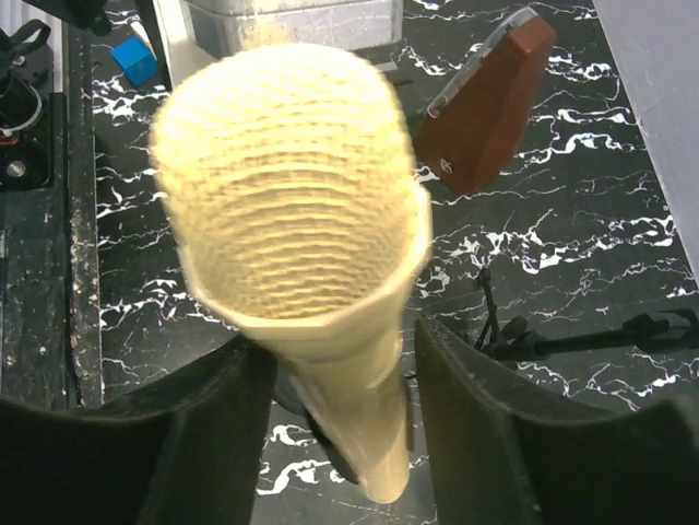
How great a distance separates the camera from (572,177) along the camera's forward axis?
21.61 inches

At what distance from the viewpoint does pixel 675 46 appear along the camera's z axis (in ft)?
1.690

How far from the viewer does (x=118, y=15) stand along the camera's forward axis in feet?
1.842

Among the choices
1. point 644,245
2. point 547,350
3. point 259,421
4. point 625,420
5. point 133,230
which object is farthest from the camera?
point 644,245

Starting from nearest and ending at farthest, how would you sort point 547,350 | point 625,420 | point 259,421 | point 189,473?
point 625,420
point 189,473
point 259,421
point 547,350

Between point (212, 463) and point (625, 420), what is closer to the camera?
point (625, 420)

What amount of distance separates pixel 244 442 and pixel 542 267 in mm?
489

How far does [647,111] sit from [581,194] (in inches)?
6.06

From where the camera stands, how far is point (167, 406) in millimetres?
72

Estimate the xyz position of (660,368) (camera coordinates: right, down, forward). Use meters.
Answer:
(0.363, 0.118, 0.495)

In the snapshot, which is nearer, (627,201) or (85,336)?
(85,336)

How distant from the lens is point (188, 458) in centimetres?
6.8

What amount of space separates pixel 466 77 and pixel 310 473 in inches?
16.86

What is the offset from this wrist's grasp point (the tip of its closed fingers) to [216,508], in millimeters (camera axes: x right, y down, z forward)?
(-24, 27, -67)

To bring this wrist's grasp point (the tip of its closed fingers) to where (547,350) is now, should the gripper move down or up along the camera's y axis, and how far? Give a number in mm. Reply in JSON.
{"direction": "down", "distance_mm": 41}

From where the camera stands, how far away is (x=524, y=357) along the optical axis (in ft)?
1.116

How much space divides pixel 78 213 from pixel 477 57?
469 millimetres

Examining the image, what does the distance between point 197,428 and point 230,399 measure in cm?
1.9

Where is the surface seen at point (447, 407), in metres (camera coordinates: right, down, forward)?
(0.023, 0.033, 0.100)

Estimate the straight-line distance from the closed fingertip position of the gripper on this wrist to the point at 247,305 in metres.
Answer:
0.076

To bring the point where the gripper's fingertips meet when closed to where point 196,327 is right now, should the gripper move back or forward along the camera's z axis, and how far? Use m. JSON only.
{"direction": "forward", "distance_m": 0.320}

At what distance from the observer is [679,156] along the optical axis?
52.8 centimetres

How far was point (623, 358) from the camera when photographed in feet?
1.624

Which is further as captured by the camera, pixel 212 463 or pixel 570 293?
pixel 570 293

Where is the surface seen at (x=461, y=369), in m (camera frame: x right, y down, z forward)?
(0.025, 0.023, 0.095)

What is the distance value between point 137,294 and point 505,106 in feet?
1.412

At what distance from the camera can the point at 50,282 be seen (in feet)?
1.554
